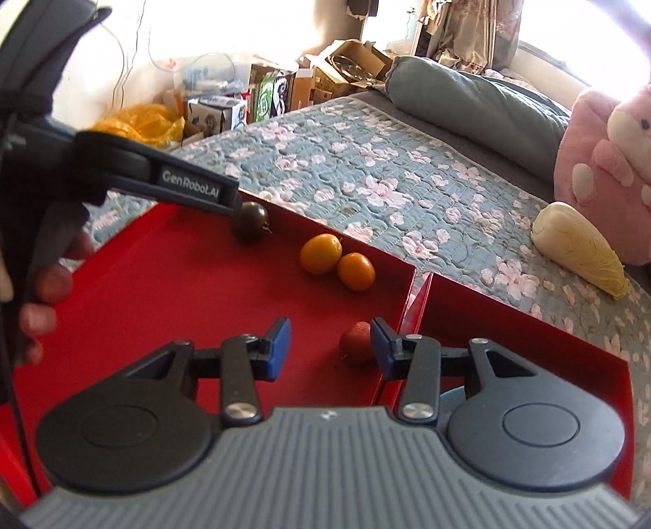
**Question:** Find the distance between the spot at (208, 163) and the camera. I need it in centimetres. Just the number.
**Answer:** 36.3

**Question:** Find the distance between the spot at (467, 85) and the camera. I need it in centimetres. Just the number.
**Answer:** 56.6

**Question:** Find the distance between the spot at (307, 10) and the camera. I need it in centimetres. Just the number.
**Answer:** 140.2

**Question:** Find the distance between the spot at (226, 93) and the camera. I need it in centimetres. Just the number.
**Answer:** 106.7

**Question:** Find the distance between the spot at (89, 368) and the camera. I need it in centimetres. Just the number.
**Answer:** 15.7

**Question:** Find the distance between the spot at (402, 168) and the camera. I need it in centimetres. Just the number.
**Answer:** 44.4

